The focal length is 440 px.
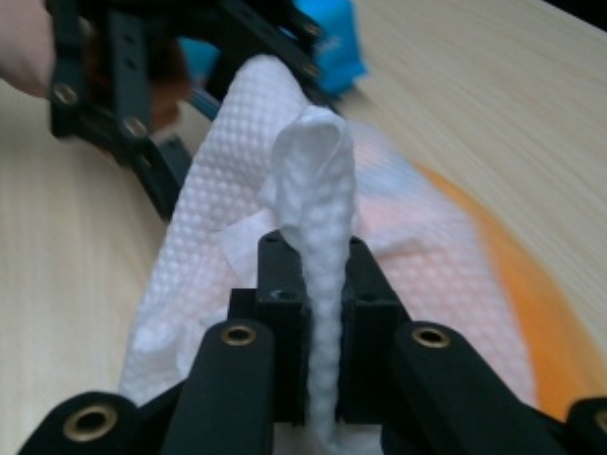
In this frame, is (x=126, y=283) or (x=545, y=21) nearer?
(x=126, y=283)

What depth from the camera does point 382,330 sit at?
7.6 cm

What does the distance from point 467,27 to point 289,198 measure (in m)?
0.465

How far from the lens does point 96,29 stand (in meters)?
0.150

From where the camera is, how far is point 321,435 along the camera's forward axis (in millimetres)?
81

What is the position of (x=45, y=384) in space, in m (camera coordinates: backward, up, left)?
(-0.175, -0.066, 0.108)

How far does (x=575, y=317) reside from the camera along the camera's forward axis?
0.232 metres

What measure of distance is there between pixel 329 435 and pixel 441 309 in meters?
0.041

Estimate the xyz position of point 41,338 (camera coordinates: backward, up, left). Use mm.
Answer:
(-188, -50, 118)

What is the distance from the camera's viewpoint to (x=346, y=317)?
0.264ft

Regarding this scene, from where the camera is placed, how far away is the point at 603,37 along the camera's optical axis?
19.19 inches

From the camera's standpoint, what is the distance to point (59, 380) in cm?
17.7

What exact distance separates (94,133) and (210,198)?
4.8cm

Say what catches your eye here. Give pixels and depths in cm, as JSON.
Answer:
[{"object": "white wet wipe", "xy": [311, 179], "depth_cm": 9.1}]

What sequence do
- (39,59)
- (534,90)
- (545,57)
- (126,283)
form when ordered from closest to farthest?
(39,59) < (126,283) < (534,90) < (545,57)

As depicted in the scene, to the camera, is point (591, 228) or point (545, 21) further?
point (545, 21)

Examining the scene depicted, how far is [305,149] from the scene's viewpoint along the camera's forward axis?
0.091 meters

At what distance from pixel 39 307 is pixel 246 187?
14.3 centimetres
